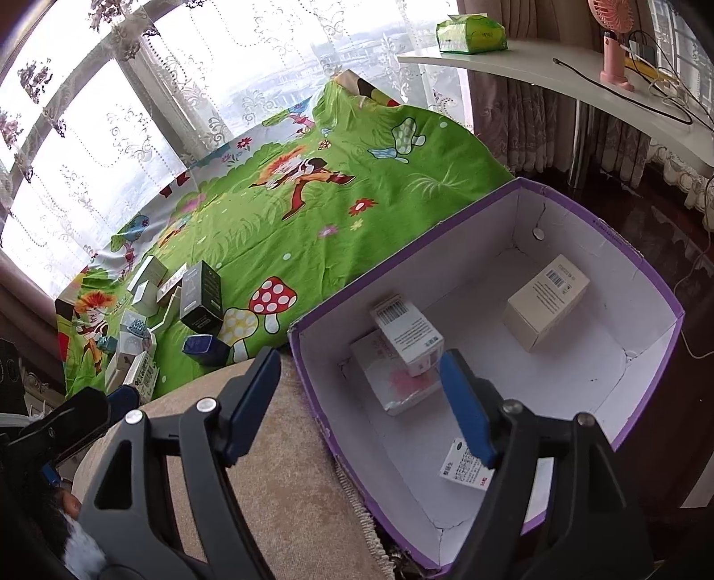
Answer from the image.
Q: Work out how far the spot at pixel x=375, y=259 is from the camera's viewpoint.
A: Approximately 26.2 centimeters.
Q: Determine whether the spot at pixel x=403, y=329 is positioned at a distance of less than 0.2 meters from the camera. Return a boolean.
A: False
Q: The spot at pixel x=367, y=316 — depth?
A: Approximately 28.3 centimeters.
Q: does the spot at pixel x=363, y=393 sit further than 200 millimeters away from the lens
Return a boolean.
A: True
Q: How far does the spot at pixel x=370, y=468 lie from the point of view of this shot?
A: Approximately 18.2 centimeters.
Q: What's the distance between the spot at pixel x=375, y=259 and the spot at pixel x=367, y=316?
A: Approximately 6.1 centimeters.
